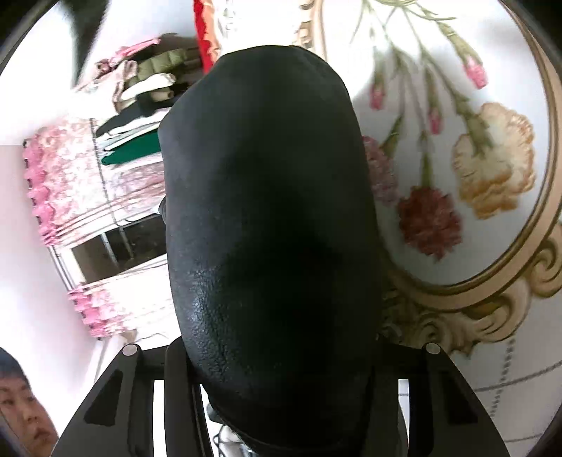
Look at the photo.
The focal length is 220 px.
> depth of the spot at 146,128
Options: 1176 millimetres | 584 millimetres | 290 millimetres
1176 millimetres
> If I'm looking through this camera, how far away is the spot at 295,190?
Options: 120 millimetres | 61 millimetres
61 millimetres
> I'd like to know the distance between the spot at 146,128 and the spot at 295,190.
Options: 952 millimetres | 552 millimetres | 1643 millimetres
1643 millimetres
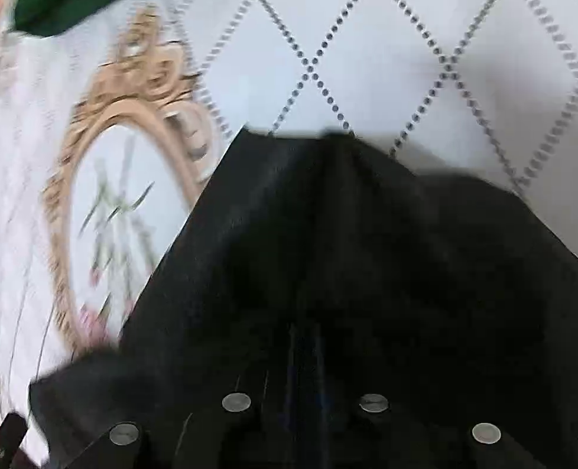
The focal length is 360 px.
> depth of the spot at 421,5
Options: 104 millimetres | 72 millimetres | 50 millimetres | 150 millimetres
150 millimetres
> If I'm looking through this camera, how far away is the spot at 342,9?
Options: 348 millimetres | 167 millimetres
167 millimetres
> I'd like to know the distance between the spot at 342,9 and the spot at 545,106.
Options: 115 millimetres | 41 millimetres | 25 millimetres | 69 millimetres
115 millimetres
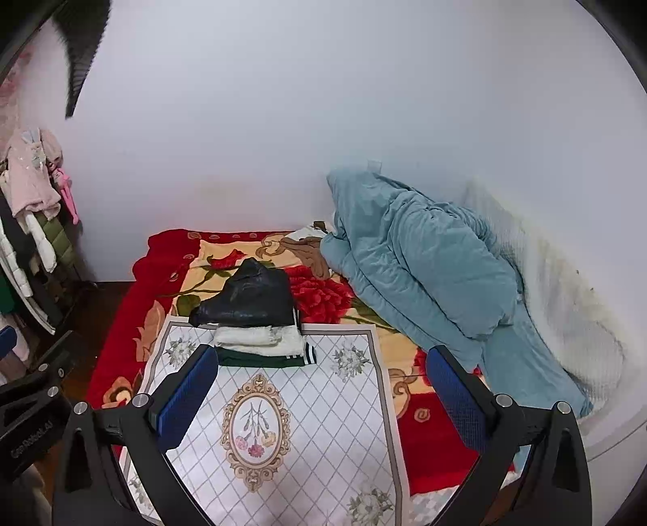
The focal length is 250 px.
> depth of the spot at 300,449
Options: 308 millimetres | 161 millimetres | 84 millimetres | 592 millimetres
592 millimetres
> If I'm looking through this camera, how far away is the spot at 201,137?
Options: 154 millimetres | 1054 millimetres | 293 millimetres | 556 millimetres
1054 millimetres
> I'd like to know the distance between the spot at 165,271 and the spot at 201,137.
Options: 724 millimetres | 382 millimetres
724 millimetres
